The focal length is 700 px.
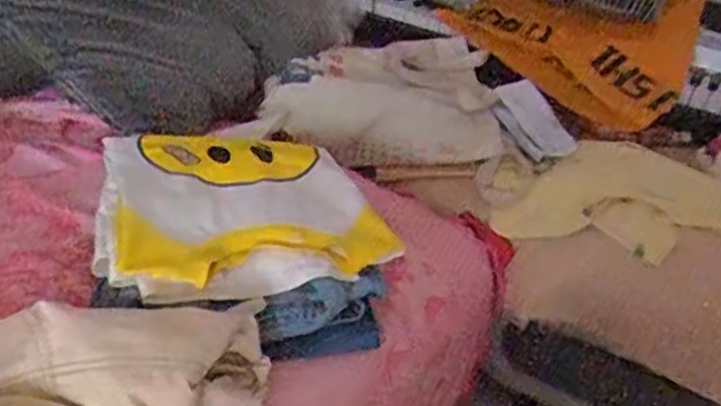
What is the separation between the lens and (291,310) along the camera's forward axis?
24.14 inches

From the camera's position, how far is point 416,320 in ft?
2.374

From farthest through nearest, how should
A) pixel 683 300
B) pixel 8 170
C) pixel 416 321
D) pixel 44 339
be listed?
pixel 683 300 > pixel 8 170 > pixel 416 321 > pixel 44 339

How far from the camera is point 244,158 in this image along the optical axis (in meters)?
0.727

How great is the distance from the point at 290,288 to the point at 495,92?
1.759ft

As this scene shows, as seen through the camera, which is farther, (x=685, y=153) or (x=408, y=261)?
(x=685, y=153)

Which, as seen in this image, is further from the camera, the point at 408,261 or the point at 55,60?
the point at 55,60

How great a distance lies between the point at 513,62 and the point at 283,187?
534 millimetres

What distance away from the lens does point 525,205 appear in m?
0.915

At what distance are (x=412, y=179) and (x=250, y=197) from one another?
1.053 ft

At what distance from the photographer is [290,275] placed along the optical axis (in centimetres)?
62.1

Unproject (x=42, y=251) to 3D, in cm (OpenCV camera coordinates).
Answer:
(-32.3, 4.9, 71.2)

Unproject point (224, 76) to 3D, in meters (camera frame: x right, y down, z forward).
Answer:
(-0.189, -0.175, 0.972)

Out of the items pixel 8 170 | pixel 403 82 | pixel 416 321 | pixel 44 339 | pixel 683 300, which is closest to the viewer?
pixel 44 339

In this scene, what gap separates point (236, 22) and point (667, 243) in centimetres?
64.1

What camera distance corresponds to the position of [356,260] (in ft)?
2.094

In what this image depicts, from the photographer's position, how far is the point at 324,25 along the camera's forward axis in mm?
1122

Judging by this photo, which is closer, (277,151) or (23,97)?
(277,151)

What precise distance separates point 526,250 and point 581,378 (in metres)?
0.179

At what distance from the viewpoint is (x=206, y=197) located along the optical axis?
0.658 metres

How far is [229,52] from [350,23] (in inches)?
10.18

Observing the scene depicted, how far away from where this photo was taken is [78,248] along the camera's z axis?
2.339 ft

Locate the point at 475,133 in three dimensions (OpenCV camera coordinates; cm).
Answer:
(15.7, -9.5, 95.8)
